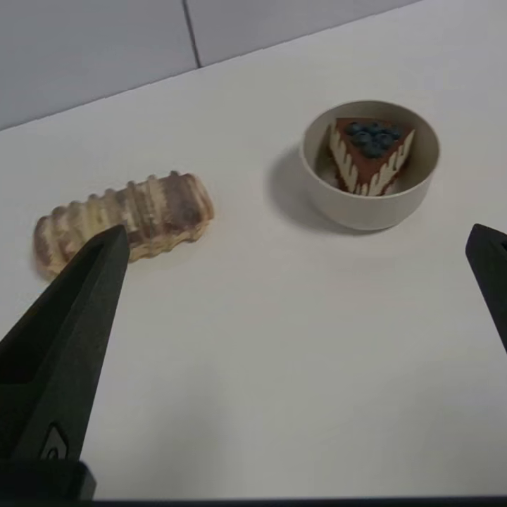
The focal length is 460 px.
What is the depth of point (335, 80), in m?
0.520
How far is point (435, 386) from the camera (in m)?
0.322
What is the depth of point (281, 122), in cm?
49.2
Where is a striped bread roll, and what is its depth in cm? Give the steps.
Pixel: (160, 208)
Edges: (34, 248), (211, 200)
Span in pixels = √((211 − 34)² + (248 − 200)²) = 183 px
Physical span ≈ 15.6 cm
Distance from the camera = focal length × physical span ÷ span in pixels = 460 × 15.6 ÷ 183 = 39.2 cm
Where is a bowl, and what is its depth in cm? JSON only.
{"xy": [361, 212], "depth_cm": 36.3}
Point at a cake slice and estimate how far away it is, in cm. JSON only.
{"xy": [370, 141], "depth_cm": 38.1}
